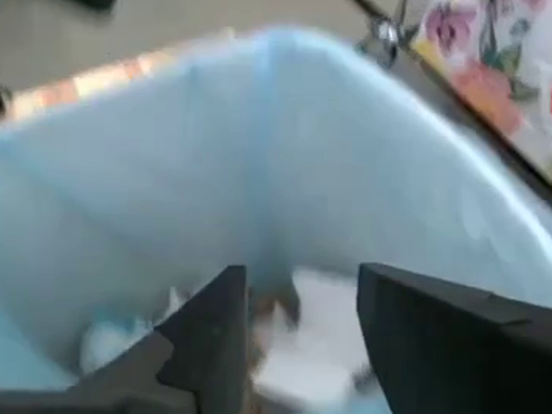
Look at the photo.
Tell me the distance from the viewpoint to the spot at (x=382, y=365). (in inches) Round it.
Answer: 4 inches
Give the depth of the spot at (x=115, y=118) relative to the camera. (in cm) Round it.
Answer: 22 centimetres
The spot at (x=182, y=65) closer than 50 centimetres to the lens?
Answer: yes
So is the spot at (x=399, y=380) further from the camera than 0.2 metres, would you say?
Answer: no
